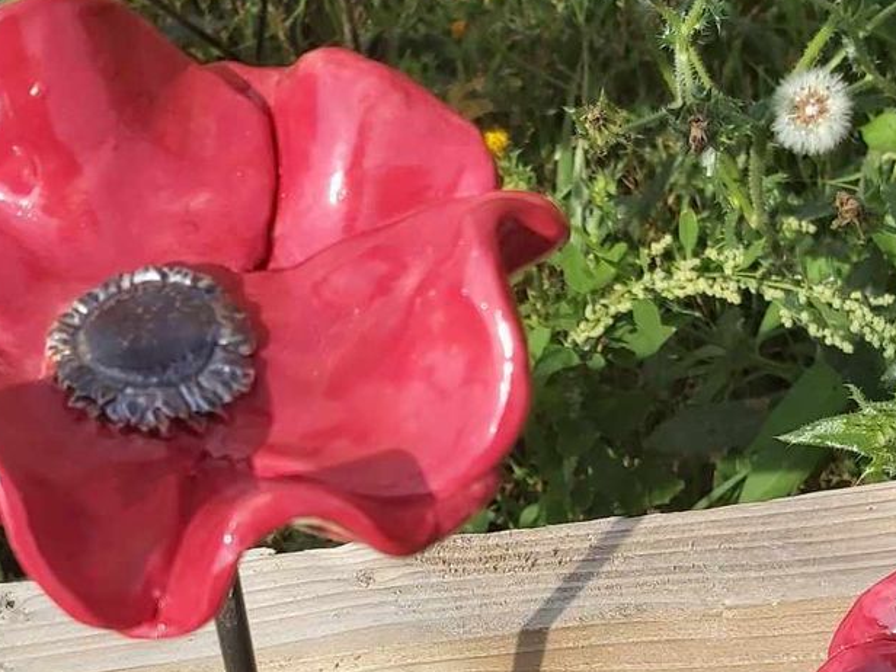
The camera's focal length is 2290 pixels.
What would you say the width of the dark blue flower center @ 152,348 is? Round it.
3 centimeters

Let me know the depth of the red ceramic poppy @ 138,312. Round it.
31 centimeters

How far does the poppy petal @ 69,162 lie from the point of view of this shot? Round it.
33 centimeters

How far are the red ceramic poppy @ 138,312 and the poppy petal @ 69,162 from each other? Round it.
3 centimeters

